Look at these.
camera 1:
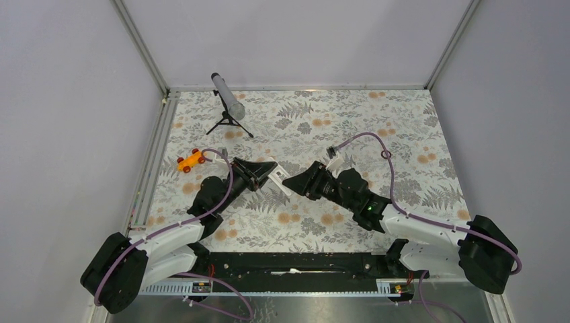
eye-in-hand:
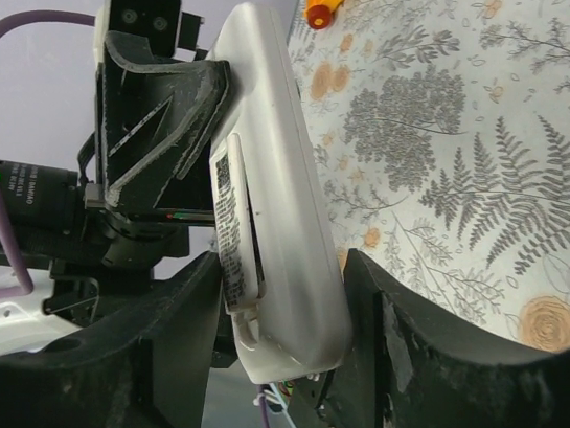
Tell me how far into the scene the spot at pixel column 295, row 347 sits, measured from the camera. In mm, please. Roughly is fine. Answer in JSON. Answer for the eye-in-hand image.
{"estimate_mm": 120}
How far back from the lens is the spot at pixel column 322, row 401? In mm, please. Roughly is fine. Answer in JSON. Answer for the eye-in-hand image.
{"estimate_mm": 438}
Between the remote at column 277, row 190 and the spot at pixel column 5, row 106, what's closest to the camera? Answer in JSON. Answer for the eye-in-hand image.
{"estimate": "remote at column 277, row 190"}
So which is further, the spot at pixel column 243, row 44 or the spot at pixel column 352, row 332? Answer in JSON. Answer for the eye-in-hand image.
{"estimate": "spot at pixel column 243, row 44"}
